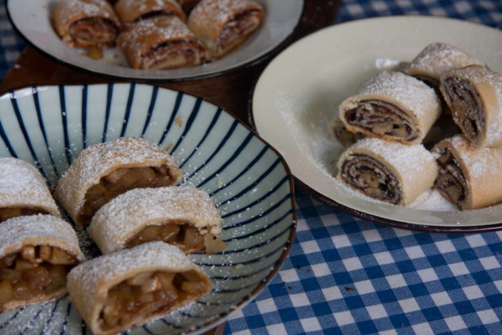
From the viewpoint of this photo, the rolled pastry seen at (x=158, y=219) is 494 mm away.
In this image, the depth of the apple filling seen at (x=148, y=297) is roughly 460 mm.
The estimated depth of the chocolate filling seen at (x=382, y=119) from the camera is 596 mm.
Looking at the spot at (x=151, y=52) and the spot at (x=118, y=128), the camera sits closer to the spot at (x=118, y=128).
